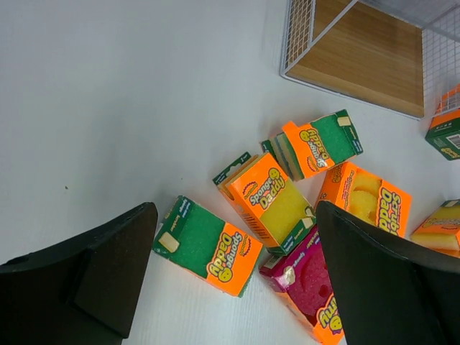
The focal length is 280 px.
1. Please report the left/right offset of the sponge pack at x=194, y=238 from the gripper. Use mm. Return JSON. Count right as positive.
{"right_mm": -47}
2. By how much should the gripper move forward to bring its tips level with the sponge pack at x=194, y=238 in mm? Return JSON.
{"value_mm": 67}
